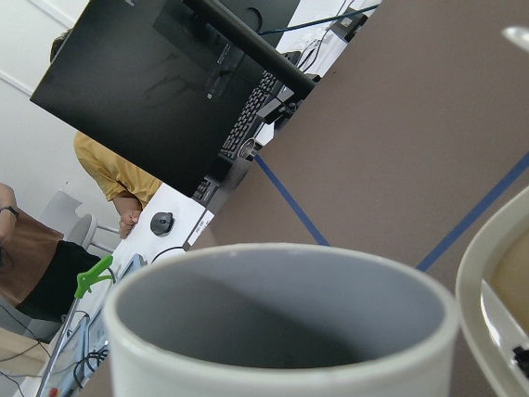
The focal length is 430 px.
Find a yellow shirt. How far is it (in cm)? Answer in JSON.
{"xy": [111, 171], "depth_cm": 171.1}
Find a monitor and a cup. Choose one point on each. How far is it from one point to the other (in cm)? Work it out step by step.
Monitor: at (144, 76), depth: about 72.3 cm
Cup: at (276, 343), depth: about 14.7 cm
Difference in the image plane: about 33.0 cm
Depth difference = 72.3 - 14.7 = 57.6 cm
Distance = sqrt(difference in the image plane^2 + depth difference^2) = sqrt(33.0^2 + 57.6^2) = 66.4 cm
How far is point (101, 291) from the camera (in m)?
1.440
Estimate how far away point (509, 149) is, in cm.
36.6
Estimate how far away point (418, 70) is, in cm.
51.1
